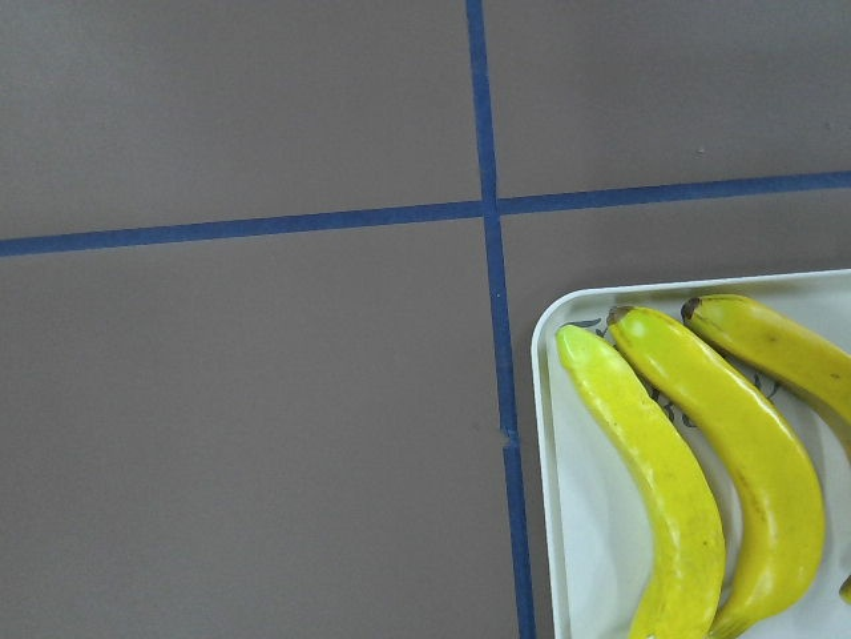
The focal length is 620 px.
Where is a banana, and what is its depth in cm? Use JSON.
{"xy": [763, 455], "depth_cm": 32.0}
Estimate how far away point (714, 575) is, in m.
0.320
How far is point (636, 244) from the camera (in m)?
0.361
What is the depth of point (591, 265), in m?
0.360
